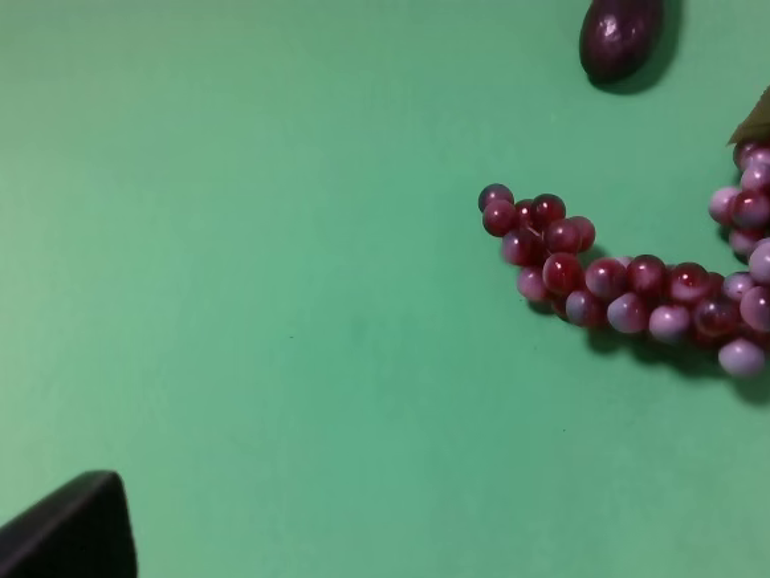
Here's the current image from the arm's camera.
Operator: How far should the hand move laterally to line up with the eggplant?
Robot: Right by 9.6 centimetres
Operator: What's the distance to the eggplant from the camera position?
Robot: 42.4 centimetres
